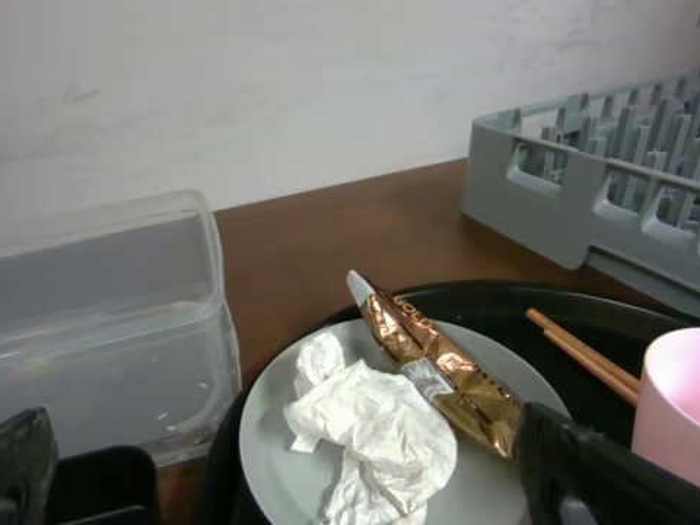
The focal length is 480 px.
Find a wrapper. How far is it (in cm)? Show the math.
Pixel: (457, 387)
Endpoints: (414, 382), (452, 342)
Apparent span = sqrt((452 - 414)^2 + (382 - 342)^2) = 55 px
Physical span: about 3.6 cm
Distance = focal length * physical span / apparent span = 480 * 3.6 / 55 = 31.4 cm
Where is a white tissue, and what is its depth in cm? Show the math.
Pixel: (360, 409)
Endpoints: (289, 404), (436, 491)
Apparent span = sqrt((436 - 289)^2 + (491 - 404)^2) = 171 px
Physical span: about 8.9 cm
Distance = focal length * physical span / apparent span = 480 * 8.9 / 171 = 25.0 cm
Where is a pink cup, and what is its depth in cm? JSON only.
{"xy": [693, 423], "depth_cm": 17.5}
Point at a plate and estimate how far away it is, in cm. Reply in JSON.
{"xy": [292, 479], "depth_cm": 26.9}
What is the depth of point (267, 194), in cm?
63.5
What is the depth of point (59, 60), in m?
0.504
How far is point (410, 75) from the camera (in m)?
0.613
